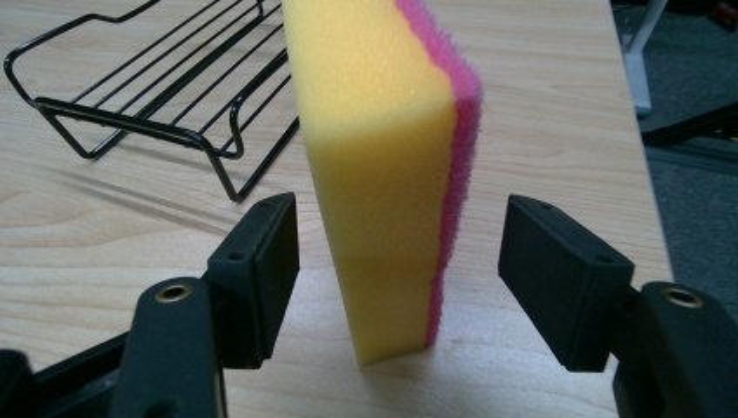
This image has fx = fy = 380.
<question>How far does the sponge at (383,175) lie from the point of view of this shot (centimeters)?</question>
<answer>Looks like 6.8 centimeters.</answer>
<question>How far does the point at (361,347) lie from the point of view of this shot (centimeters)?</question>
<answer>Looks like 12.6 centimeters.</answer>
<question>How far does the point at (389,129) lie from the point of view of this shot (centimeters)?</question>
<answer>Looks like 6.1 centimeters.</answer>
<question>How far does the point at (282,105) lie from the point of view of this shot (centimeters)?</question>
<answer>Looks like 24.7 centimeters.</answer>
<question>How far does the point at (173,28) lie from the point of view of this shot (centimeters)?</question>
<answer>Looks like 33.3 centimeters.</answer>
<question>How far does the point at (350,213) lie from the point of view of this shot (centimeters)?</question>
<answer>Looks like 7.4 centimeters.</answer>
